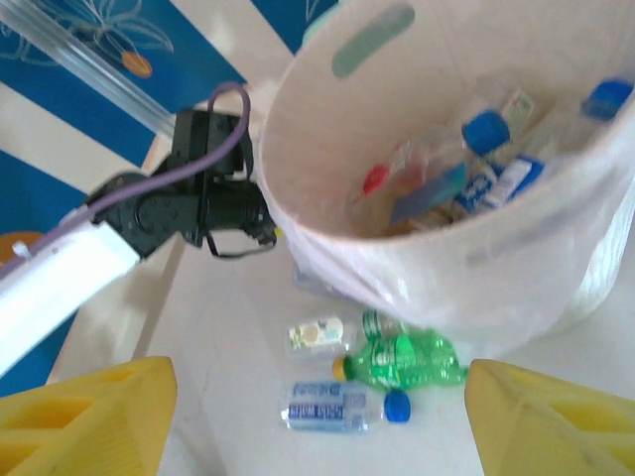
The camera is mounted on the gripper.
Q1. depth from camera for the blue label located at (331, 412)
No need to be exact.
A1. Depth: 17 inches.

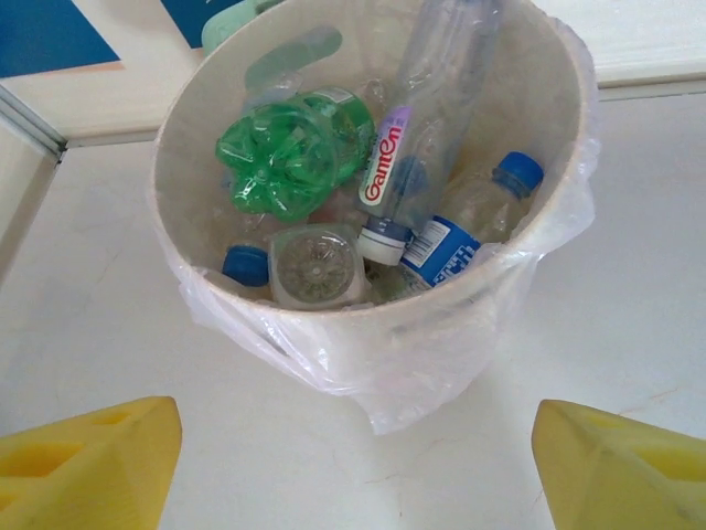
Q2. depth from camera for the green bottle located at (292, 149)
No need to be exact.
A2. Depth: 9 inches.

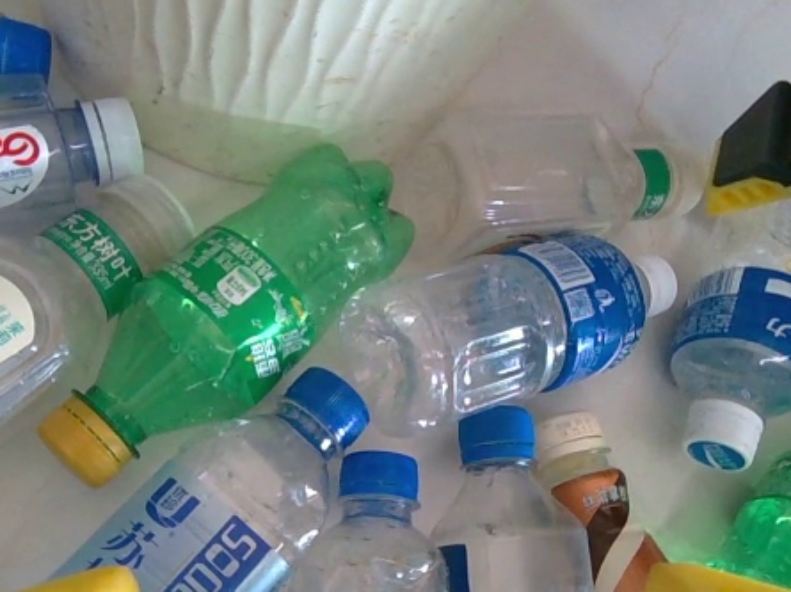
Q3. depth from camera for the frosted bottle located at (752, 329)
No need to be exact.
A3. Depth: 12 inches.

